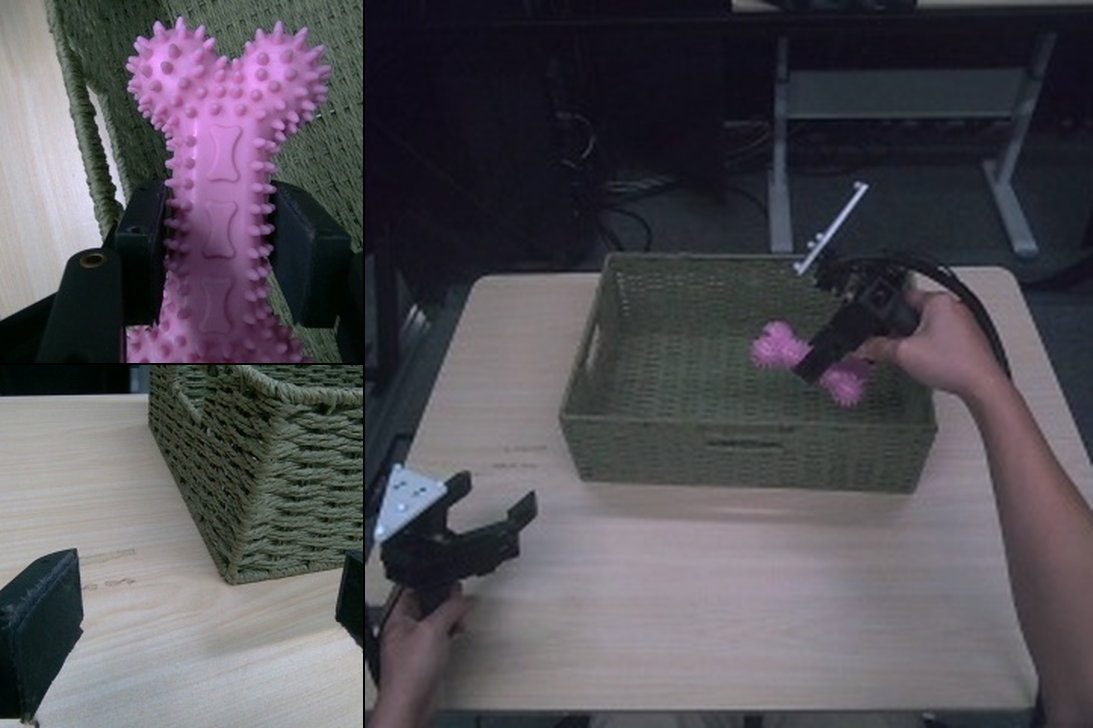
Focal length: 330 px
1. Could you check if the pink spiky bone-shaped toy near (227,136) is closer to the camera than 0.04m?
no
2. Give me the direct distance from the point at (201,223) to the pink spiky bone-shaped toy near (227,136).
roughly 0.021m
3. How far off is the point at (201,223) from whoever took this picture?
About 0.076m from the camera.
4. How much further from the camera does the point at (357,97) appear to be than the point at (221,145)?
The point at (357,97) is 0.166m farther back.
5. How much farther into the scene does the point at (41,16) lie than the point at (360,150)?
0.085m, approximately.
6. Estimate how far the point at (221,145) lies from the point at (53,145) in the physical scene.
Approximately 0.251m.
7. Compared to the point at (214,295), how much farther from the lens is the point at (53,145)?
Around 0.220m, I think.
